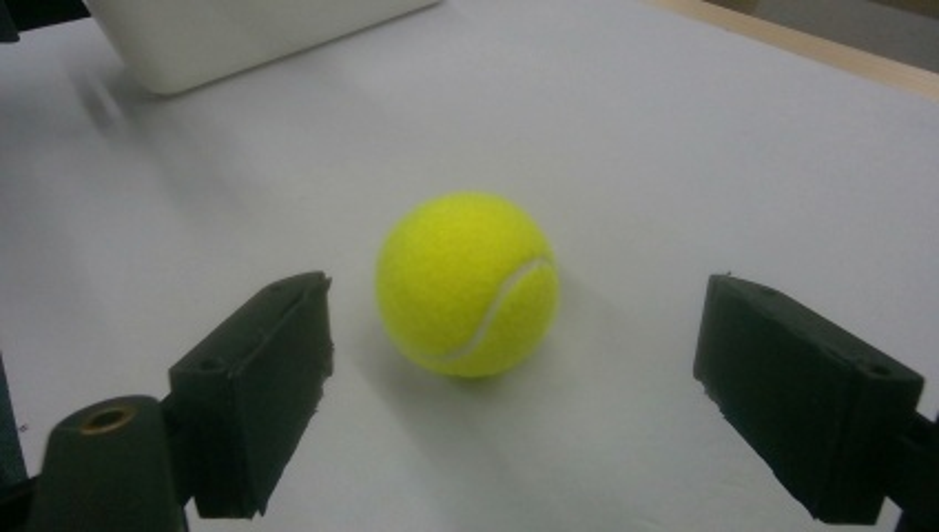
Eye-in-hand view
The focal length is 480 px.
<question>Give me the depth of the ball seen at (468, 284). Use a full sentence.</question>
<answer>From the lens, the ball seen at (468, 284) is about 5.8 in away.</answer>
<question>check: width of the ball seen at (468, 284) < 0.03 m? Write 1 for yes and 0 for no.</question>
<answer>0</answer>
